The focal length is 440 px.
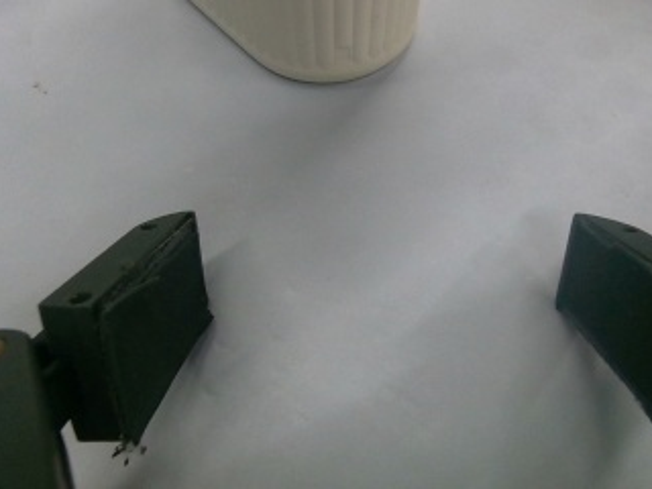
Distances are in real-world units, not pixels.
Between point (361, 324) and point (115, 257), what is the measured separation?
0.052 meters

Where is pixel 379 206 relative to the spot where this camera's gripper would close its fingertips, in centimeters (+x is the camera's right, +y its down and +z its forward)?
(-0.3, -1.2, 0.1)

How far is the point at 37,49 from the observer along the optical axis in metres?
0.137

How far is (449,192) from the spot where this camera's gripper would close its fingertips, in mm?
21

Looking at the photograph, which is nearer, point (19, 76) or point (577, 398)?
point (577, 398)

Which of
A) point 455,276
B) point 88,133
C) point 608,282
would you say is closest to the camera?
point 608,282

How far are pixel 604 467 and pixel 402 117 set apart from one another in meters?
0.096

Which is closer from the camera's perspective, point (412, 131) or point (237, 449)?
point (237, 449)

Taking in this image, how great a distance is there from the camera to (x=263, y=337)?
3.89 inches

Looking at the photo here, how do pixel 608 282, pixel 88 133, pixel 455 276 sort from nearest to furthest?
1. pixel 608 282
2. pixel 455 276
3. pixel 88 133

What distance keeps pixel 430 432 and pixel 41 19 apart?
0.163m

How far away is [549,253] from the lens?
10.5 centimetres

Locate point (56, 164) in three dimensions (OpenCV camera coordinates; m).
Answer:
(-0.070, -0.021, 0.119)

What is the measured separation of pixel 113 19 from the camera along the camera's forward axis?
0.464 ft

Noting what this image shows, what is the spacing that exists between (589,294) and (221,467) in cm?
7.9

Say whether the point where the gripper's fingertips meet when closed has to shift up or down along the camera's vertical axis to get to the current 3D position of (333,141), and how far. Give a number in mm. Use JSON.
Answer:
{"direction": "up", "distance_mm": 30}

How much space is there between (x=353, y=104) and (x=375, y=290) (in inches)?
2.18

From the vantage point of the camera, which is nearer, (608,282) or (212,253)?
(608,282)

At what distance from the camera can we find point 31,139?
0.123 m

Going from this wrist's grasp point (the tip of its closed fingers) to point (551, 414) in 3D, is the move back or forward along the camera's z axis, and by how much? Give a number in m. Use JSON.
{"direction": "back", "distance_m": 0.021}

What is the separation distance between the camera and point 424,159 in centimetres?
11.7

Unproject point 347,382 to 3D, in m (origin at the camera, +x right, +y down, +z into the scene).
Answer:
(0.005, 0.029, 0.094)

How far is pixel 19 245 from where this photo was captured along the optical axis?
0.361 ft

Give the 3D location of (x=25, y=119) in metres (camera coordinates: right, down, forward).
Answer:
(-0.082, -0.034, 0.126)

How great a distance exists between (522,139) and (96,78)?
0.123m

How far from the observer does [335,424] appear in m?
0.091

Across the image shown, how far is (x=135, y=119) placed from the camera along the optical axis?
0.410 ft
